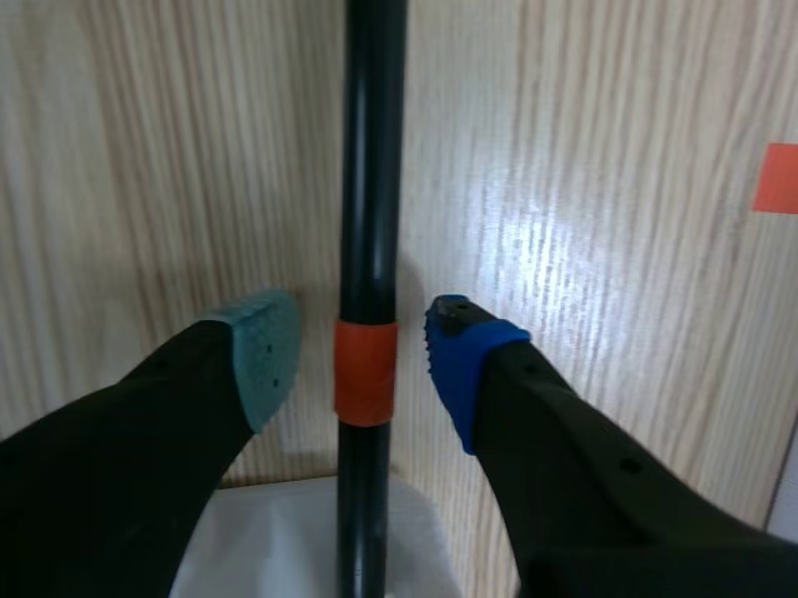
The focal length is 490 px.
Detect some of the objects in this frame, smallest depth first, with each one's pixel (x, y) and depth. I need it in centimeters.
- black rod: [375, 34]; 7.8 cm
- orange tape piece: [364, 355]; 8.5 cm

